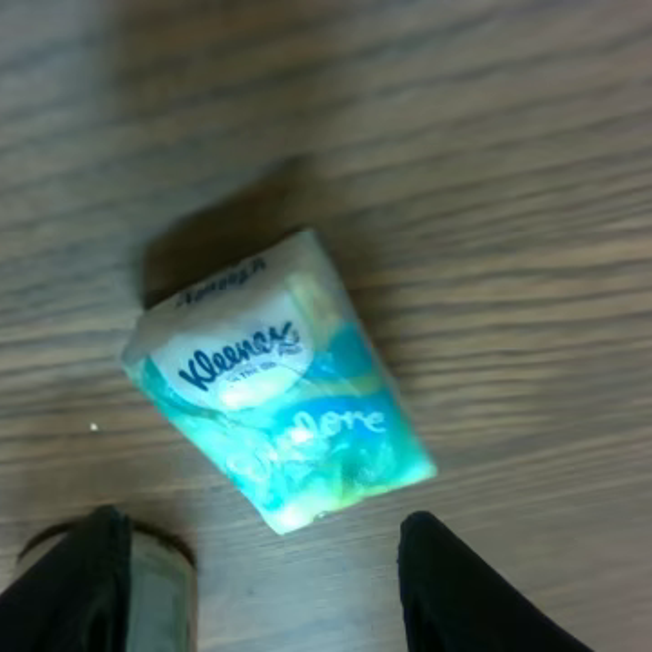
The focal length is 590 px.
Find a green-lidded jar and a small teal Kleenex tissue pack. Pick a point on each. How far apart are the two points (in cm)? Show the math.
Green-lidded jar: at (167, 589), depth: about 19.3 cm
Small teal Kleenex tissue pack: at (281, 384), depth: about 13.6 cm
Gap across the image: about 8.3 cm
Depth gap = 19.3 - 13.6 = 5.7 cm
Straight-line distance = sqrt(gap across the image^2 + depth gap^2) = sqrt(8.3^2 + 5.7^2) = 10.1 cm
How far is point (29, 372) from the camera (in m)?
0.166
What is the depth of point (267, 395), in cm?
13.7
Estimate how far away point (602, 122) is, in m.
0.140
